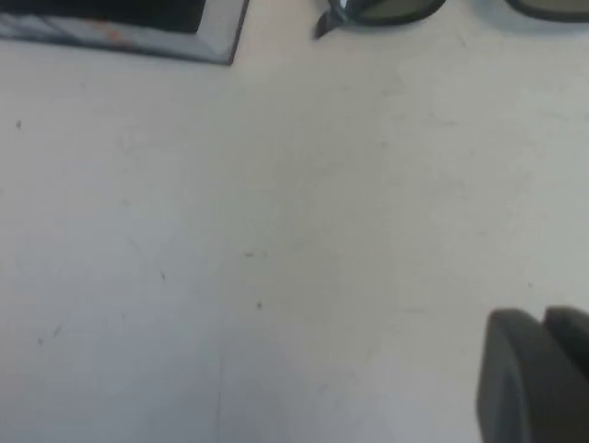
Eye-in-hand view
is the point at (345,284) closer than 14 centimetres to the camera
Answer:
No.
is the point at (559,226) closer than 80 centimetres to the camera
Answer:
Yes.
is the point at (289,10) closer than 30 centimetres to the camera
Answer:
No.
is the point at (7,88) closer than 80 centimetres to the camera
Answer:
Yes.
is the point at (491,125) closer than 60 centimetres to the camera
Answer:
Yes.
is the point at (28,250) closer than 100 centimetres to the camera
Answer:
Yes.
